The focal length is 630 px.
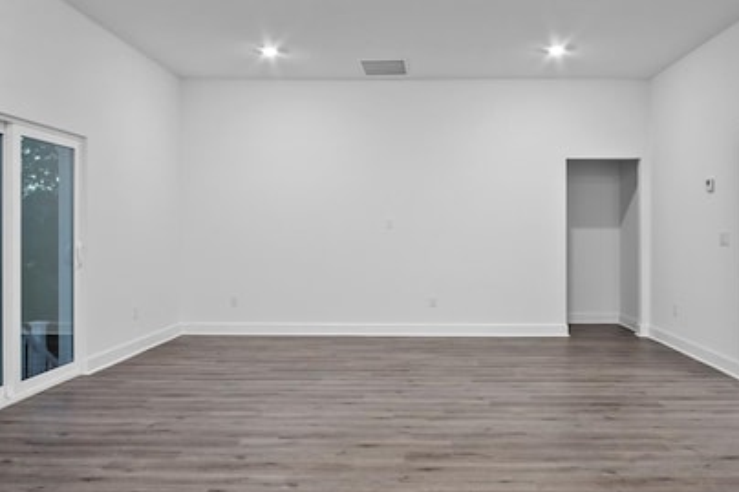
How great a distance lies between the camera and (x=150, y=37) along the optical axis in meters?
5.93

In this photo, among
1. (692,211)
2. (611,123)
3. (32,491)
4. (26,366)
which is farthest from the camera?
(611,123)

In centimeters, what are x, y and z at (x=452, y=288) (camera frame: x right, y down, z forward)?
(99, 49, 730)

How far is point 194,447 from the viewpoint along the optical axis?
3.55 metres

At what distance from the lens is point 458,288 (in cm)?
729

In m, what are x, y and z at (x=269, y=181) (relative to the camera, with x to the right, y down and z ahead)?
(-1.14, -0.75, 7.47)

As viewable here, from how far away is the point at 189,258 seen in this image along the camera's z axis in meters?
7.55

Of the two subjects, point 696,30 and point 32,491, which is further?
point 696,30

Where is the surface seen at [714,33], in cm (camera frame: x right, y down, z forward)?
(307, -189, 533)

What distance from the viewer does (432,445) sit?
136 inches

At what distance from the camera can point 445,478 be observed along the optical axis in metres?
2.96

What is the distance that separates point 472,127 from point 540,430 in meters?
4.38

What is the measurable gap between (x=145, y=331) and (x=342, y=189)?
8.59 ft

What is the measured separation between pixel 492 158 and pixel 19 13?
15.5ft

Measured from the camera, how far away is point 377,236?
7.38 metres

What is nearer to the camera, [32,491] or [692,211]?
[32,491]

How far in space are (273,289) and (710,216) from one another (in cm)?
474

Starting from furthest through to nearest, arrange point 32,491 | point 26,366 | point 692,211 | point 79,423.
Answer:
point 692,211, point 26,366, point 79,423, point 32,491

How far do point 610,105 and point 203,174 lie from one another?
15.8ft

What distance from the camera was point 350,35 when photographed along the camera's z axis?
569 centimetres

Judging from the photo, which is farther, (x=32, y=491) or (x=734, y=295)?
(x=734, y=295)

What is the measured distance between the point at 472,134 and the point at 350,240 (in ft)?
6.22

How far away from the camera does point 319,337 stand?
7275mm
